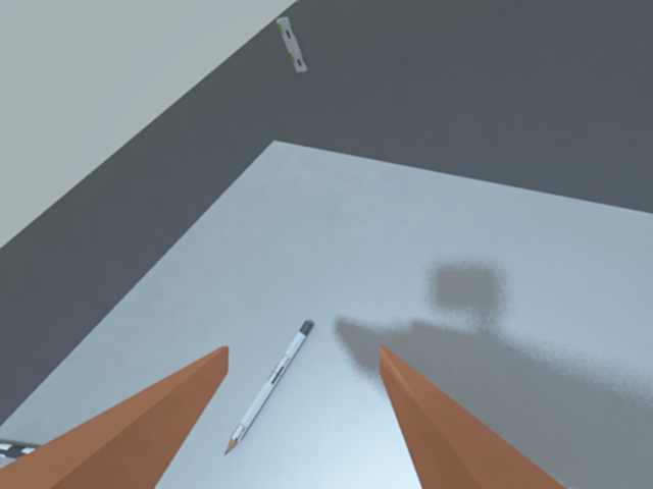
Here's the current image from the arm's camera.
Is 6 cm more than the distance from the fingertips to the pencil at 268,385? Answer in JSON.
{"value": false}

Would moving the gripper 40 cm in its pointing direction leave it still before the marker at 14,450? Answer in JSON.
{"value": false}

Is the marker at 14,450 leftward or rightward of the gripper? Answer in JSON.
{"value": "left"}

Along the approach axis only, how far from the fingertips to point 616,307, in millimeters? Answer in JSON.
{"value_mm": 67}

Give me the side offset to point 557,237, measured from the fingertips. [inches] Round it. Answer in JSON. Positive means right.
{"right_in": 9}

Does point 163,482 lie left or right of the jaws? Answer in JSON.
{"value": "left"}

